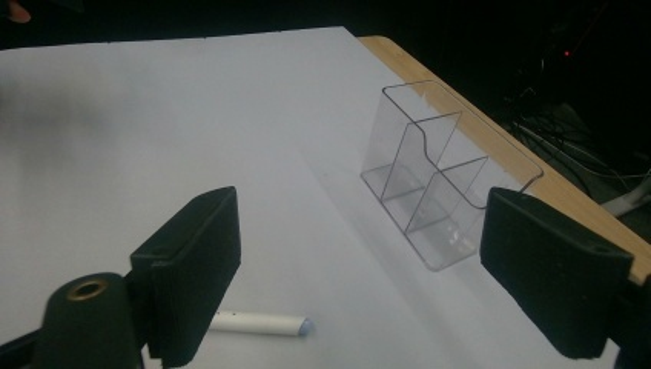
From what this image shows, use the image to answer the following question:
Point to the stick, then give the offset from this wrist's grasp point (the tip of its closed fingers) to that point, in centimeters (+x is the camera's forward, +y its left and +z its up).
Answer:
(263, 323), offset (11.2, 5.0, -8.7)

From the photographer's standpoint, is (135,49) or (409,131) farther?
(135,49)

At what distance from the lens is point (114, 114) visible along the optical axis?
0.363 m

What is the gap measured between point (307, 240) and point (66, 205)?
20.3cm

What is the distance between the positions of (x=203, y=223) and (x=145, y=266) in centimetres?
1.5

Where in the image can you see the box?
[447,172]

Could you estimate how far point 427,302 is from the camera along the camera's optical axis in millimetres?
264

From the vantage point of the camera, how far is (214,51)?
0.494 metres

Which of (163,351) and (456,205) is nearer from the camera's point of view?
(163,351)

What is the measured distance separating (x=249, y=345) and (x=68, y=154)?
25.3 centimetres

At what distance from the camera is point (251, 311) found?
0.783ft

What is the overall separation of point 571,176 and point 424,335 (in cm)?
174.8

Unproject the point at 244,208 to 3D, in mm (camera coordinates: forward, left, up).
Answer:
(302, 72, -22)

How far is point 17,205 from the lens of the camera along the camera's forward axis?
26.9 centimetres

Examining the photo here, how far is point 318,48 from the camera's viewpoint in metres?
0.554

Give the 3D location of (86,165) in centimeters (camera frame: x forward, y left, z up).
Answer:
(30.9, 22.2, 1.8)

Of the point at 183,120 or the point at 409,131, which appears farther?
the point at 183,120

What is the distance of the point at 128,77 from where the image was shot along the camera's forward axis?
415mm

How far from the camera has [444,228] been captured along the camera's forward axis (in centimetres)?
25.7
